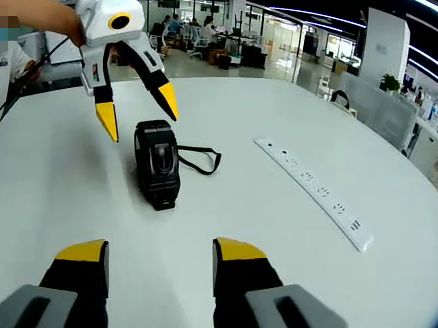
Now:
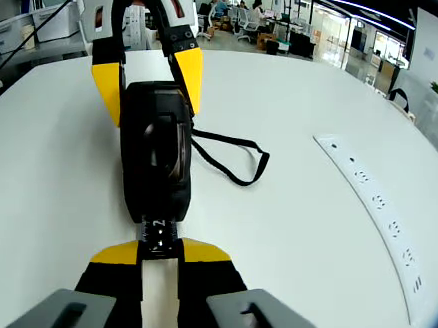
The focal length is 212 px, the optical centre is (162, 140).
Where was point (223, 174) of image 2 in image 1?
[193, 169]
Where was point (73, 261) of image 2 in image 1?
[115, 229]
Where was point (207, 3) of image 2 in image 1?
[160, 22]
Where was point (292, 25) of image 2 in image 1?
[243, 38]
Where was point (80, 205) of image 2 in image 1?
[109, 197]
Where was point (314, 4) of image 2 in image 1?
[265, 15]
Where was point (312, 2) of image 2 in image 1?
[263, 13]
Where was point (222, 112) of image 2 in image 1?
[186, 130]
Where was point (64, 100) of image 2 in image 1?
[64, 128]
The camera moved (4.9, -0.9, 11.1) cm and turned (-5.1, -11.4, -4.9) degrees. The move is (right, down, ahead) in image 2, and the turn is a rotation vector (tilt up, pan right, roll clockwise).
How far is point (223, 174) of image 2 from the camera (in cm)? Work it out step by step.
In image 1: (193, 169)
Lens distortion: small
Corrected for the turn = (193, 169) rotated by (5.1, 11.4, 4.9) degrees = (236, 155)
Parallax in y = 155 - 174 = -19 px
Pixels from centre = 155 - 140 = 15 px
Depth = (focal length · move down - pixels from centre · move ahead) / parallax = (212 · (-0.9) - 15 · 11.1) / (-19) = (-190.8 - 166.5) / (-19) = -357.3 / (-19) = 18.8 cm
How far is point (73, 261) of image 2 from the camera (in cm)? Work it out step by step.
In image 1: (115, 229)
Lens distortion: too large to triangulate
Depth ≈ 12.3 cm
